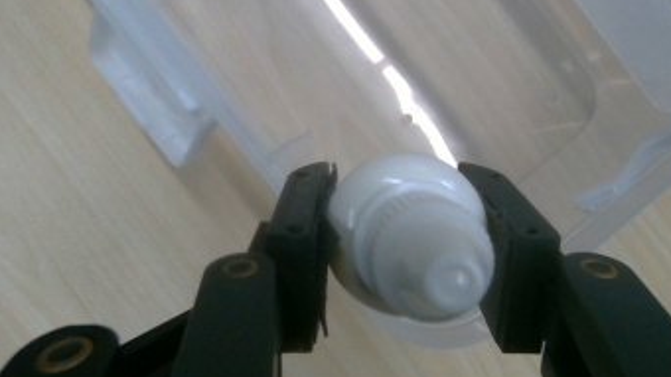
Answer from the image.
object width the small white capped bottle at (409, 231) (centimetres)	2.8
